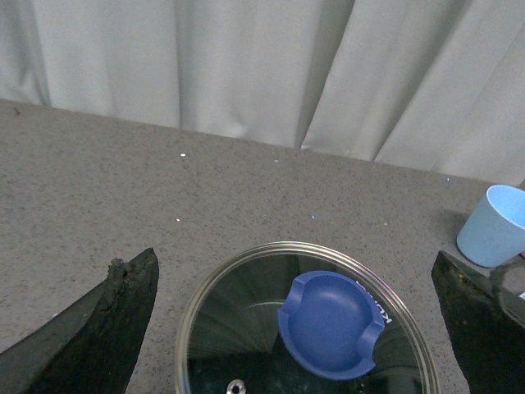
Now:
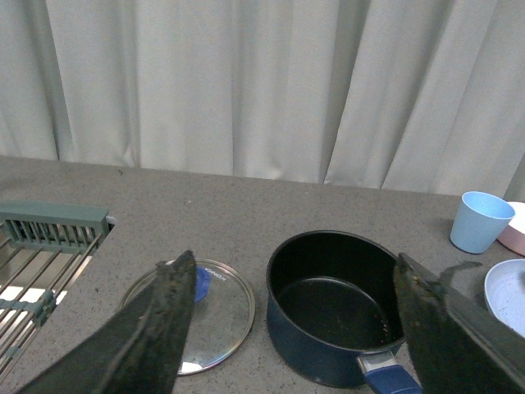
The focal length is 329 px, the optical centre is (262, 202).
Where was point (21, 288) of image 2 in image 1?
out of view
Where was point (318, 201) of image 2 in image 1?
[290, 175]
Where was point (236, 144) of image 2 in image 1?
[184, 84]
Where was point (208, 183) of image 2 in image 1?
[142, 137]
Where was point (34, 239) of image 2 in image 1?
out of view
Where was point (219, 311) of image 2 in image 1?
hidden
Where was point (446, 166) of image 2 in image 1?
[462, 140]
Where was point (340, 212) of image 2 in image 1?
[317, 193]
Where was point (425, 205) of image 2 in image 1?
[427, 189]
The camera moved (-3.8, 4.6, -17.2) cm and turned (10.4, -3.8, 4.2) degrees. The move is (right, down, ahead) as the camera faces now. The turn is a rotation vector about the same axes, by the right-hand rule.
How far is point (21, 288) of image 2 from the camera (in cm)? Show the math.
Match in image 1: out of view, so can't triangulate
Depth by eye ~ 50.3 cm
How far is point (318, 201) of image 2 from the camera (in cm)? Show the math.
Match in image 1: (290, 175)
Lens distortion: small
Corrected for the turn = (290, 175) rotated by (-10.4, 3.8, -4.2) degrees = (312, 232)
Shift in y = 232 - 201 = 31 px
Pixels from centre = 232 - 202 = 30 px
Depth = (focal length * move down - pixels from centre * move ahead) / shift = (329 * 4.6 - 30 * (-17.2)) / 31 = (1513.4 - (-516)) / 31 = 2029.4 / 31 = 65.5 cm
